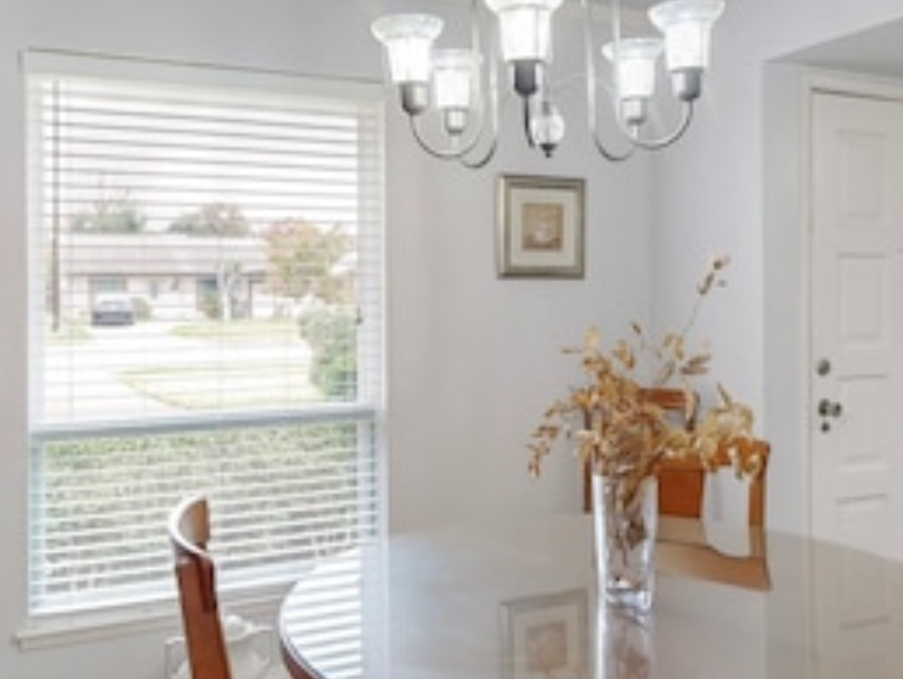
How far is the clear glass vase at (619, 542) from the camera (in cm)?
176.0
